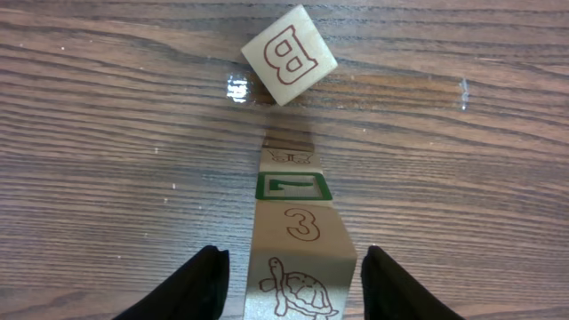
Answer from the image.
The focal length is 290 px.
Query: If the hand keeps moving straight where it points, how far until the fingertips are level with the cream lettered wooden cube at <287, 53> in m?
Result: approx. 0.054 meters
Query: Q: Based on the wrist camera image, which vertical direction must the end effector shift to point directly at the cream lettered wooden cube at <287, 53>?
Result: up
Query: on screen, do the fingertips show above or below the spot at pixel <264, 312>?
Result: above
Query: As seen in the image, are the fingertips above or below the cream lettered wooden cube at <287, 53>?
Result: below
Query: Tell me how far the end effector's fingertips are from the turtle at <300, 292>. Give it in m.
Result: approx. 0.014 meters
